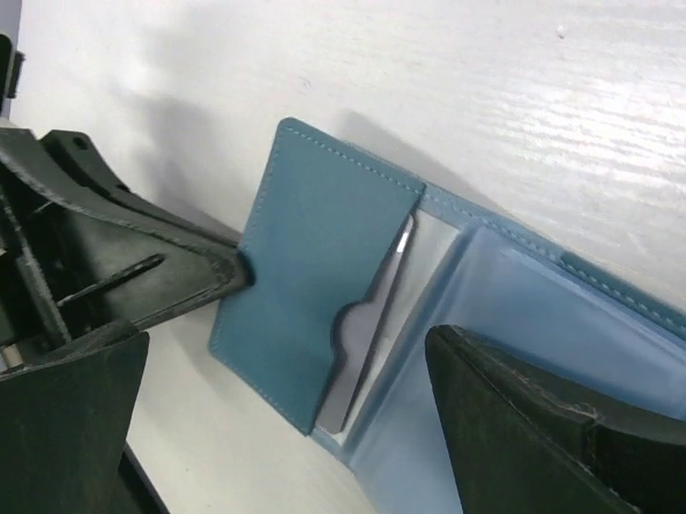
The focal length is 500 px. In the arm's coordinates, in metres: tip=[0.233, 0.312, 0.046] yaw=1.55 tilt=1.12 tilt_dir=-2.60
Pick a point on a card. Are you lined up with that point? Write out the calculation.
Card: pixel (360, 359)
Spot straight below the gripper: (358, 328)
Error right in the image ≈ 0.001 m
Error up in the image ≈ -0.011 m
Image right, in the arm's axes = (cos(yaw), sin(yaw)) = (cos(1.55), sin(1.55)) = (0.021, 1.000)
Image up, in the arm's axes = (-sin(yaw), cos(yaw)) = (-1.000, 0.021)
Move = error right × image right + error up × image up = 0.001 × (0.021, 1.000) + (-0.011) × (-1.000, 0.021) = (0.011, 0.001) m
Goal = tip + move = (0.233, 0.312) + (0.011, 0.001) = (0.244, 0.313) m
Distance to move = √(0.011² + 0.001²) = 0.011 m
Lined up (within 0.02 m)? 0.011 < 0.02, so yes
